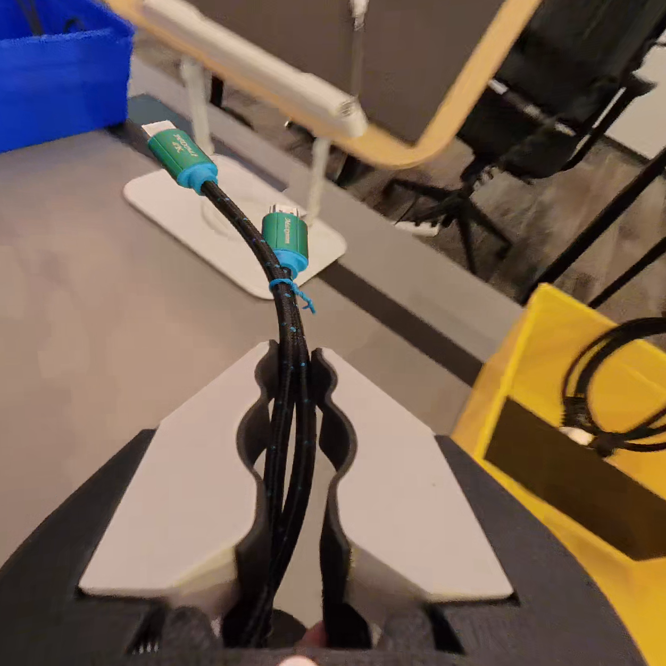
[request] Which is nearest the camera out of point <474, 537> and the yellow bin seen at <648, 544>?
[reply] point <474, 537>
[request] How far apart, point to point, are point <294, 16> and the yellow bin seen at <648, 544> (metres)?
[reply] 0.512 metres
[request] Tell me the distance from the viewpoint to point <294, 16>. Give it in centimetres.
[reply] 37.8 centimetres
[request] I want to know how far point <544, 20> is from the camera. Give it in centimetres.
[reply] 179.3 centimetres
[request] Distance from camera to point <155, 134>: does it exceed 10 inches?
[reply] no
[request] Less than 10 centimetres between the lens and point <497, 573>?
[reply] yes
